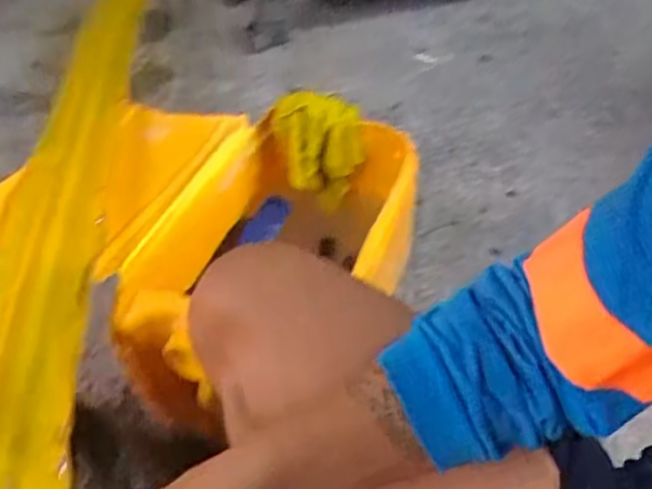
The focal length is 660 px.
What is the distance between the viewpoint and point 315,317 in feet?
1.54

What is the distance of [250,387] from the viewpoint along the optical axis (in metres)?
0.44

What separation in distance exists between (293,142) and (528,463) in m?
0.56

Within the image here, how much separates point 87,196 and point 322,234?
316 mm

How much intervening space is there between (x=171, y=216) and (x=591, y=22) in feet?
3.36

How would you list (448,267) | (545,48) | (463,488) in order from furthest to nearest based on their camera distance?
1. (545,48)
2. (448,267)
3. (463,488)

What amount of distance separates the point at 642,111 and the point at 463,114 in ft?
1.13

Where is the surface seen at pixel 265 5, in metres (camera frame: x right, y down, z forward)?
(-0.118, -0.466, 1.287)

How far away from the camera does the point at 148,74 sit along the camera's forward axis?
4.001 feet

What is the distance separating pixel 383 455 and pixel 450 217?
74.3 centimetres

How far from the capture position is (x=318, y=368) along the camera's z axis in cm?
45.9

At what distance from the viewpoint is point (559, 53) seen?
52.34 inches

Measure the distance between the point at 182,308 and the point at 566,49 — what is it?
1.03m

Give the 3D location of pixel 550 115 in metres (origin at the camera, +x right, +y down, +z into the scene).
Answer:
(0.421, -0.242, 1.238)

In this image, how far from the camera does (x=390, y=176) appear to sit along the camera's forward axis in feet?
3.00

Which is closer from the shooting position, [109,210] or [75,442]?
[75,442]

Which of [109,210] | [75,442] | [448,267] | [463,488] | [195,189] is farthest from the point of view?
[448,267]

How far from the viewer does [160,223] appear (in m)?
0.81

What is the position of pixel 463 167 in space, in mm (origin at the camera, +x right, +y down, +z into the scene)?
(237, -133, 1135)

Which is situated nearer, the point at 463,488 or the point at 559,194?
the point at 463,488

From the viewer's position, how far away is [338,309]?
47.6cm

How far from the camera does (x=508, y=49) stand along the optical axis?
1377 millimetres
